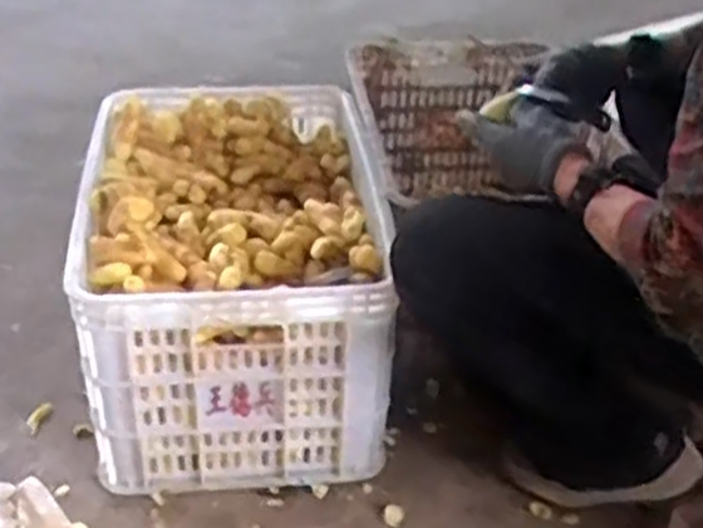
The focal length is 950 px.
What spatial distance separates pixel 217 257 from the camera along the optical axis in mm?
1042

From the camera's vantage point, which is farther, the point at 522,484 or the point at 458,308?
the point at 522,484

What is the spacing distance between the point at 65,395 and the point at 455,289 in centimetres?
57.2

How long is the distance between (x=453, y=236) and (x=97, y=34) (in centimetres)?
128.4

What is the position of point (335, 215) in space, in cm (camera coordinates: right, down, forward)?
(-1.9, -5.7, 112.8)

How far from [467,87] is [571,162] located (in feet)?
1.363

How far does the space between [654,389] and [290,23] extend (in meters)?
1.072

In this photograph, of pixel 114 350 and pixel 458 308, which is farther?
pixel 114 350

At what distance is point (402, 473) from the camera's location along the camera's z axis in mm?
1120

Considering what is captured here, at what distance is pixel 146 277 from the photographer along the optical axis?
100.7cm

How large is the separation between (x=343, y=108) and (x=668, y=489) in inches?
24.01

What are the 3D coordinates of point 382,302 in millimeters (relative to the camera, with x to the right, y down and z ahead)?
(32, 40, 988)

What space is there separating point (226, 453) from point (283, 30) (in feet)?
2.999

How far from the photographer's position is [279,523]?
3.542ft

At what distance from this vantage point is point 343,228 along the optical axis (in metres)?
1.110

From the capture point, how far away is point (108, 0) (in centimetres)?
191.1

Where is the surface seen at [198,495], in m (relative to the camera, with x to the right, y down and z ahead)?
(-0.176, 0.267, 1.095)

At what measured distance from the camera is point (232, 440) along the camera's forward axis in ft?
3.555

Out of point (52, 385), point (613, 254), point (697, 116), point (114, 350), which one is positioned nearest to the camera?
point (697, 116)

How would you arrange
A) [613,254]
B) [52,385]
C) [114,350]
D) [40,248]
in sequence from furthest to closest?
[40,248], [52,385], [114,350], [613,254]

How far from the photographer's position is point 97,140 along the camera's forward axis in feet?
3.936

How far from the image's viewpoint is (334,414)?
107.6 centimetres

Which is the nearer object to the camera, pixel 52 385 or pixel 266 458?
pixel 266 458
